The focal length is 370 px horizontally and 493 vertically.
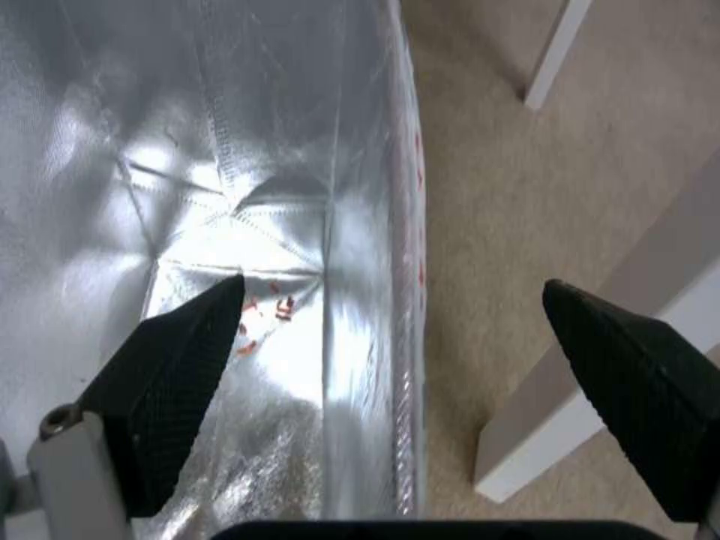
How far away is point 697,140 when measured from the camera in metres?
0.67

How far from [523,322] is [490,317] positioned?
0.134 feet

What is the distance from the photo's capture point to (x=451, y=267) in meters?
0.45

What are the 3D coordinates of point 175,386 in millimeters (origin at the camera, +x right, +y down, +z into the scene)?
(-39, 18, 76)

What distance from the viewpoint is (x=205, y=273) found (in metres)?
0.40

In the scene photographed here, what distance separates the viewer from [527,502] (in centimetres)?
34.1

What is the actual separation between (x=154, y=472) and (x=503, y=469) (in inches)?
11.17

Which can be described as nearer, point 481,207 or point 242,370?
point 242,370

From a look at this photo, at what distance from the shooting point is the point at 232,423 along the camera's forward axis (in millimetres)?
329

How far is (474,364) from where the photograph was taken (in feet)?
1.29

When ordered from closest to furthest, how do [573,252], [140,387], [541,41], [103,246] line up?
1. [140,387]
2. [103,246]
3. [573,252]
4. [541,41]

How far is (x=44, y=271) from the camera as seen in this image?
0.884ft

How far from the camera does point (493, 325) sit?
1.370 feet

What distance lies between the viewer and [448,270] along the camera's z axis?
17.54 inches

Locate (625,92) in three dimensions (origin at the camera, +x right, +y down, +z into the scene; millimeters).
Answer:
(524, -269, 714)

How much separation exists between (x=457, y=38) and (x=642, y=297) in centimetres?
66.7

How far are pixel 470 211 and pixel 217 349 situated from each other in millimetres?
452

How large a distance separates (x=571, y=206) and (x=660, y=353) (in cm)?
52.2

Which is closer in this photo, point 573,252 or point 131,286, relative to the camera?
point 131,286

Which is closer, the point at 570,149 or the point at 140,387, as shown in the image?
the point at 140,387

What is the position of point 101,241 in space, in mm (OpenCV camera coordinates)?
(-232, -21, 321)

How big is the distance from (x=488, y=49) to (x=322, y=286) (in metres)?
0.55

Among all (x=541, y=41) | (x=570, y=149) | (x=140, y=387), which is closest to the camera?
(x=140, y=387)
